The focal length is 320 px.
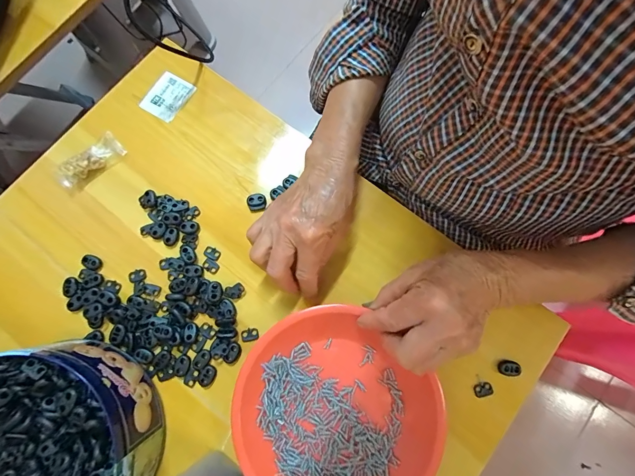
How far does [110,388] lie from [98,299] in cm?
10.6

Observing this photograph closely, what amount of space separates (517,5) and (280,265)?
0.24 m

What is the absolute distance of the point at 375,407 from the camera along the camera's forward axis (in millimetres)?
320

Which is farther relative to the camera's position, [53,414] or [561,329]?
[561,329]

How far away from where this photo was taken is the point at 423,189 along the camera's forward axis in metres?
0.33

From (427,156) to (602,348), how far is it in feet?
1.82

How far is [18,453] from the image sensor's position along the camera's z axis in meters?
0.28

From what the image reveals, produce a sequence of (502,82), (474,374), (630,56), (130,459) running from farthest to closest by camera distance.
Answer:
(474,374) → (130,459) → (502,82) → (630,56)

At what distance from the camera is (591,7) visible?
0.485ft

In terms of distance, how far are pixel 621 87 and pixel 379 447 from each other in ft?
1.08

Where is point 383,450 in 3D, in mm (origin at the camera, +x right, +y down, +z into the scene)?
(63, 206, 310)

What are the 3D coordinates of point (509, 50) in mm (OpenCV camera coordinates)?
(107, -105, 179)

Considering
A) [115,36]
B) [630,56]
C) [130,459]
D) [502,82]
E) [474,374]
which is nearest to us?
[630,56]

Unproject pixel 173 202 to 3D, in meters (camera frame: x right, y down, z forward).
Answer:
(-0.166, -0.041, 0.372)

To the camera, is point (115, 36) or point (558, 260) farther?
point (115, 36)

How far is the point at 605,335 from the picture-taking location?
58.0 cm

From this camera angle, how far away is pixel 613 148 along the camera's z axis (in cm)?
17.5

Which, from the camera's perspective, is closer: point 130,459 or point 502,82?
point 502,82

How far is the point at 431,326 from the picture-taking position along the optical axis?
255 mm

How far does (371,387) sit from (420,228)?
0.18m

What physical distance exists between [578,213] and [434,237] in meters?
0.13

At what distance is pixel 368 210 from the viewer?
15.22 inches

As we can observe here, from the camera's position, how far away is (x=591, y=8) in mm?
148
